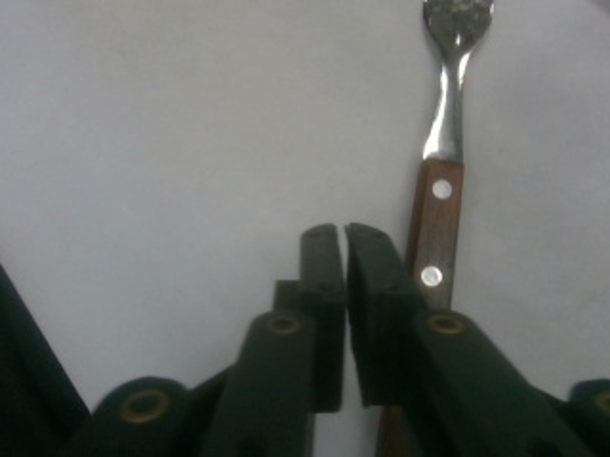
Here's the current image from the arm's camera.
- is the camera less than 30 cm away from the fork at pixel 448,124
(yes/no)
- Yes.
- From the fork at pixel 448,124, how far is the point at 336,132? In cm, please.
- Around 3.8 cm, point to point.
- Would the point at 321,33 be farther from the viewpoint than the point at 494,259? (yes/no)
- Yes.
